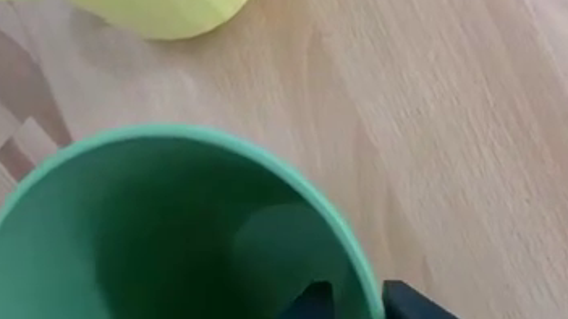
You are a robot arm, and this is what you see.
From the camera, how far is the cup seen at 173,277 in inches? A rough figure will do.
About 6 inches.
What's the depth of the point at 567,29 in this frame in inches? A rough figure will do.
About 13 inches.
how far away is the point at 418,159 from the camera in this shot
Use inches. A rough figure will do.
About 8 inches.
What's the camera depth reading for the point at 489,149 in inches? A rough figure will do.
About 8 inches.
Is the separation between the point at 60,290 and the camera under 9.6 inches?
Yes.
